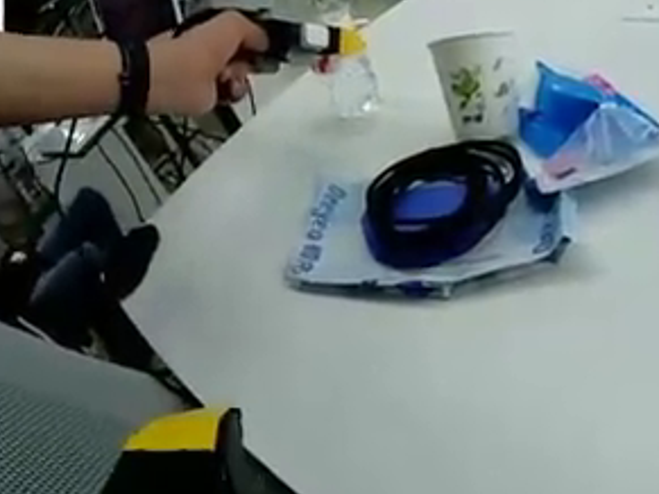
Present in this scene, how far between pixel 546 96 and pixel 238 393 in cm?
31.4

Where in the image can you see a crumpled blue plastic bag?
(594, 121)

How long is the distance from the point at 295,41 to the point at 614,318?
0.33 meters

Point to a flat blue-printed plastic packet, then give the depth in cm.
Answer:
(345, 243), 36.3 cm

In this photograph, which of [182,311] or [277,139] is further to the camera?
[277,139]

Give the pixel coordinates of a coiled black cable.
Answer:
(438, 196)

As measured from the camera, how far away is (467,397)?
9.26 inches

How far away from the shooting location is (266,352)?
33.4 cm

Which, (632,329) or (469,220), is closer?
(632,329)

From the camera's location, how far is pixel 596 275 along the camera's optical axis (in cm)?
24.0

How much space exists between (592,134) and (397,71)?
0.35 meters

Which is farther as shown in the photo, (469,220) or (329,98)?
(329,98)

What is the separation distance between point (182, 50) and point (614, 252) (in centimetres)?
33.4

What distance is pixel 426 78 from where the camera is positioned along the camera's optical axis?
1.672ft

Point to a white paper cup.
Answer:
(476, 82)

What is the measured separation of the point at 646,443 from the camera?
168 millimetres

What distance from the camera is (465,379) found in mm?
243

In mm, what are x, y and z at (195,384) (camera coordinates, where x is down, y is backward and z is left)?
(102, -347, 106)

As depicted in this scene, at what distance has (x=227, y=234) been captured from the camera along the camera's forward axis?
47.0cm

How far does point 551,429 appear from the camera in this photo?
19.9cm

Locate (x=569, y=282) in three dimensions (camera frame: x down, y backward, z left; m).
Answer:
(0.022, -0.248, -0.135)
